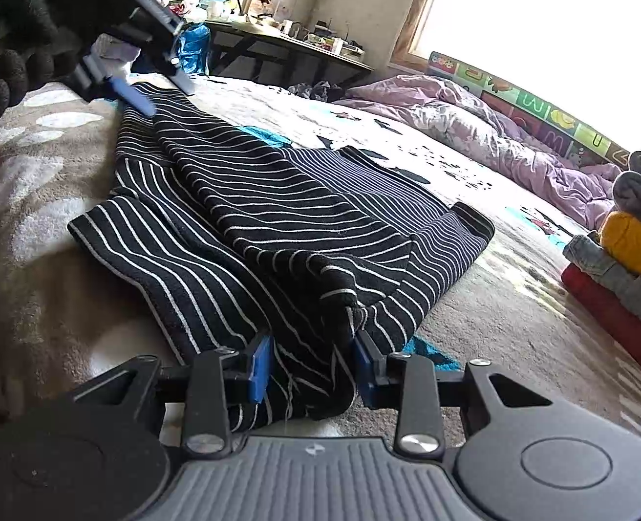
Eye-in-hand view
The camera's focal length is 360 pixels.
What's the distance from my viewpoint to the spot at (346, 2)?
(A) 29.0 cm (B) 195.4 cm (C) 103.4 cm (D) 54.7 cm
(B) 195.4 cm
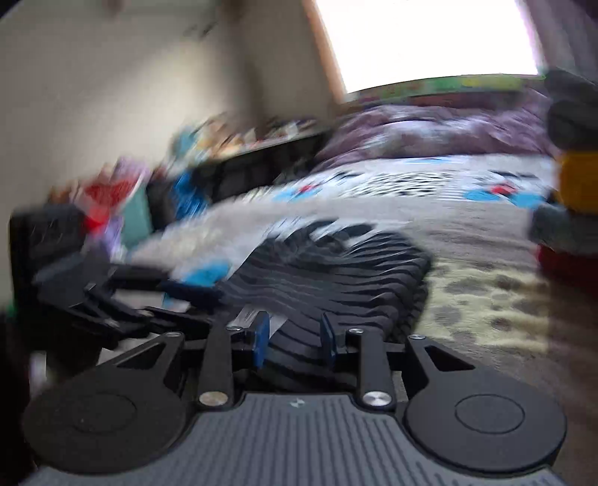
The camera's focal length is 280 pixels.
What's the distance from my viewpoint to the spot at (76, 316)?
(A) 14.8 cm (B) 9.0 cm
(A) 14.8 cm
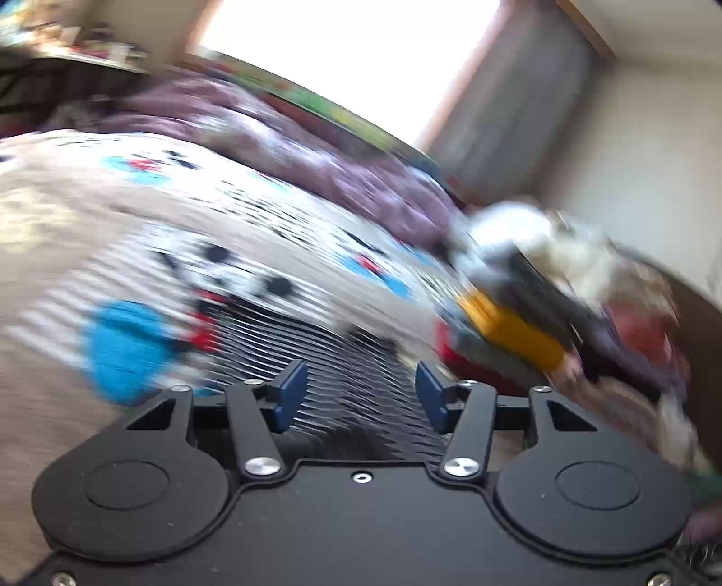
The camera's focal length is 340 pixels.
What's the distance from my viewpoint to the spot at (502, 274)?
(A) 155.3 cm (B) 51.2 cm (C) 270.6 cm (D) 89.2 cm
(B) 51.2 cm
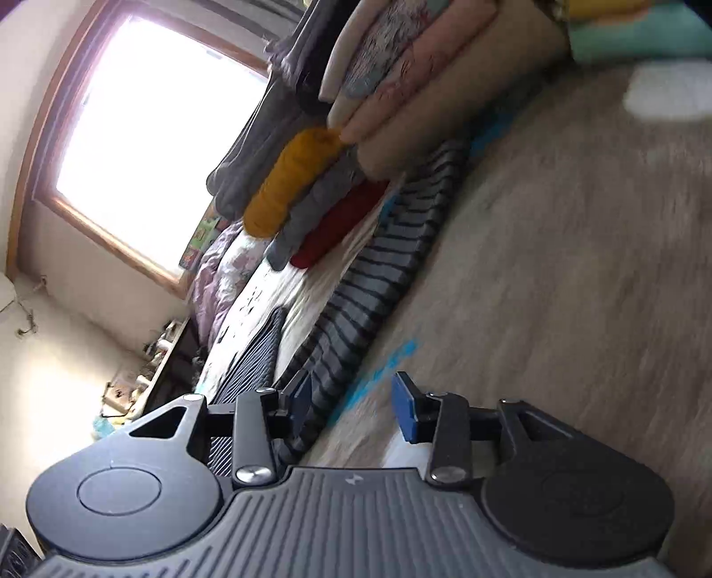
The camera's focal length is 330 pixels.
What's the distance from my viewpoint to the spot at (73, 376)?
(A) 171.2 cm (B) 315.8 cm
(A) 171.2 cm
